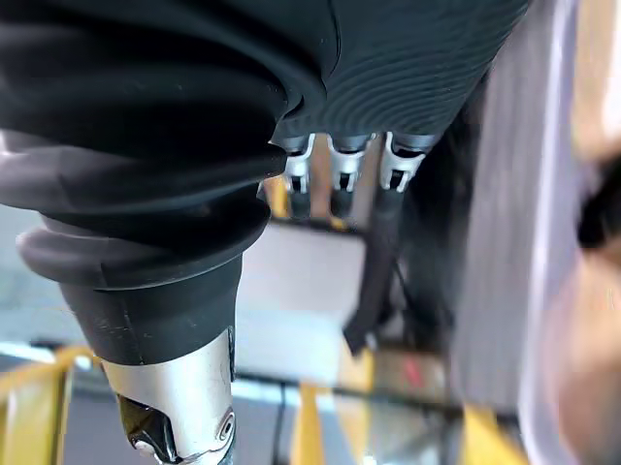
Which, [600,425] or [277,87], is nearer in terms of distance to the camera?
[277,87]

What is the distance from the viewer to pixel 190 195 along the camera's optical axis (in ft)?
0.173

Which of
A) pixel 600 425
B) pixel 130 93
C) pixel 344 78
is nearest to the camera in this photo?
pixel 130 93

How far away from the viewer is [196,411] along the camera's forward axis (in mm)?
82

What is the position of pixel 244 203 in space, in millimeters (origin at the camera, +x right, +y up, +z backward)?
(-14, 10, -69)

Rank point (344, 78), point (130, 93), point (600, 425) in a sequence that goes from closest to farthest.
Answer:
point (130, 93)
point (344, 78)
point (600, 425)

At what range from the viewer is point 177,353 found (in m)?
0.073

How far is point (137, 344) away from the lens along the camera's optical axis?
68 mm

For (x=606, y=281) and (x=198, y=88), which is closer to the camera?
(x=198, y=88)

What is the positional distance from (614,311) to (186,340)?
0.970ft

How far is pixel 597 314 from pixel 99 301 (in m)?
0.318

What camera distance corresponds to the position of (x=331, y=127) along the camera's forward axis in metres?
0.093

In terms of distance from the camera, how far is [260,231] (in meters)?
0.072

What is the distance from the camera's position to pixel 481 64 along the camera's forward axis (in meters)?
0.069

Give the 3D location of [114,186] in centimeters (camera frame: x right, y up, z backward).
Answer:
(-3.0, 0.9, -4.7)

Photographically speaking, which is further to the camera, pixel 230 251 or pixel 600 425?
pixel 600 425

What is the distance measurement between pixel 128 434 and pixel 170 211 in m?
0.067

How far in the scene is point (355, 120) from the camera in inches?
3.45

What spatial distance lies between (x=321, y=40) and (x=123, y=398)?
97mm

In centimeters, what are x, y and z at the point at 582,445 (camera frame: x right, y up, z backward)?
(20.8, -14.9, -21.2)

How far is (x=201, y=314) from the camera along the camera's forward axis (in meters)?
0.072

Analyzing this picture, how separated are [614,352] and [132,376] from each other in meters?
0.303

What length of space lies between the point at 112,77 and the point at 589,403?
33.2cm
